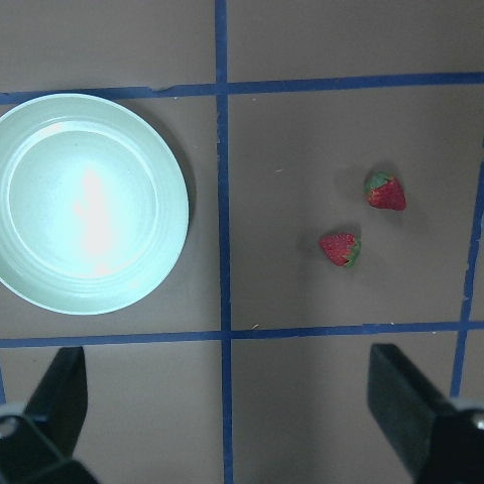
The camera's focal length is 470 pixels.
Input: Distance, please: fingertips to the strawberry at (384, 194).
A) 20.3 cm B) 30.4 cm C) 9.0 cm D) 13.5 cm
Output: B
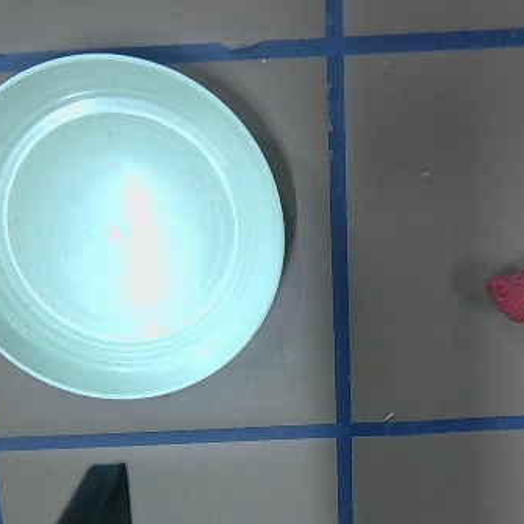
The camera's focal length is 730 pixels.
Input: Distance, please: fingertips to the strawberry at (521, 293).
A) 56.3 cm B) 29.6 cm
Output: B
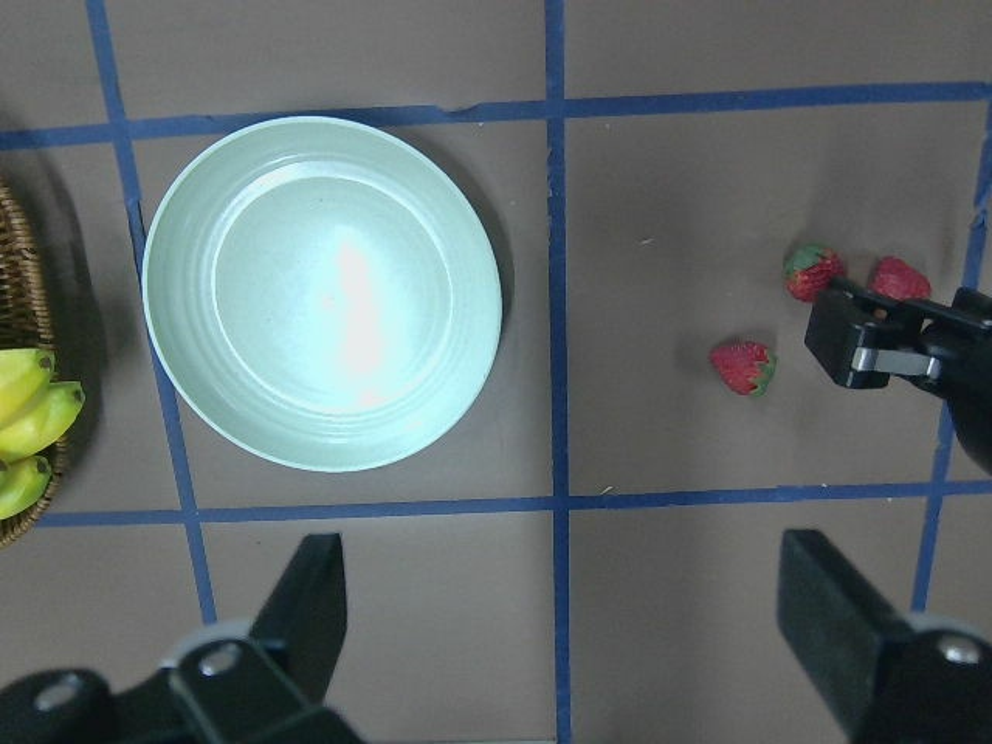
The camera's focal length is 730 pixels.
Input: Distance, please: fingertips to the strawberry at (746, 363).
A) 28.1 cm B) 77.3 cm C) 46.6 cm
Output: A
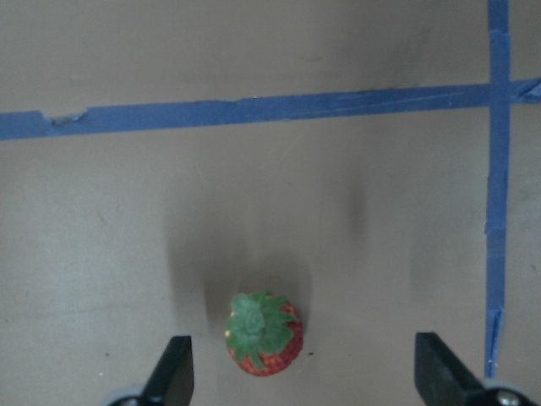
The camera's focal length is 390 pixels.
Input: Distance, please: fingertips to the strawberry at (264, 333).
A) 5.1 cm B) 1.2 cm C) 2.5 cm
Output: C
